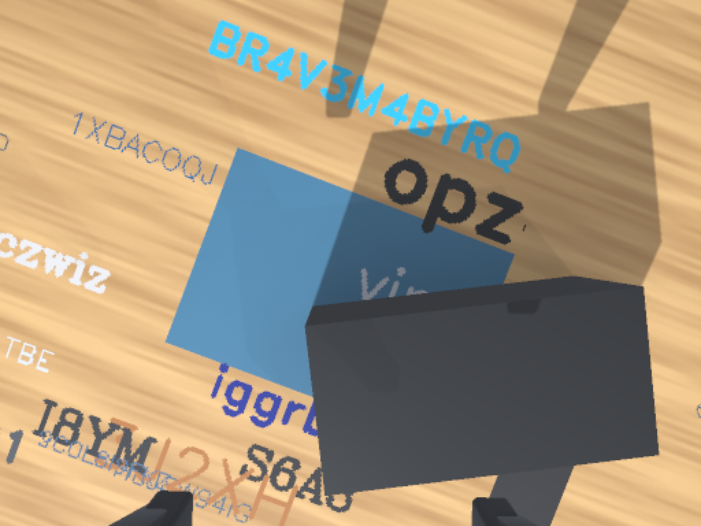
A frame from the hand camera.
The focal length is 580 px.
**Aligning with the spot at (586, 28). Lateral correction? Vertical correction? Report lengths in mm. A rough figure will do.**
right 96 millimeters; up 148 millimeters

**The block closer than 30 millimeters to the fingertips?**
no

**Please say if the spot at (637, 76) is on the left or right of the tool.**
right

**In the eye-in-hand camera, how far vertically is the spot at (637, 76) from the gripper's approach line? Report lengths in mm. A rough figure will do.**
up 130 millimeters

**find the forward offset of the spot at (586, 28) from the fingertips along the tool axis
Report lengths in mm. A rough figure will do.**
83 millimeters

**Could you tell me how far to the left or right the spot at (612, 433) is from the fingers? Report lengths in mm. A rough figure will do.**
right 84 millimeters

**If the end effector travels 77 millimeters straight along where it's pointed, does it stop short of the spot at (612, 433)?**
no

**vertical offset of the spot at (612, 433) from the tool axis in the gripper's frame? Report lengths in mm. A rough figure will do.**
up 7 millimeters

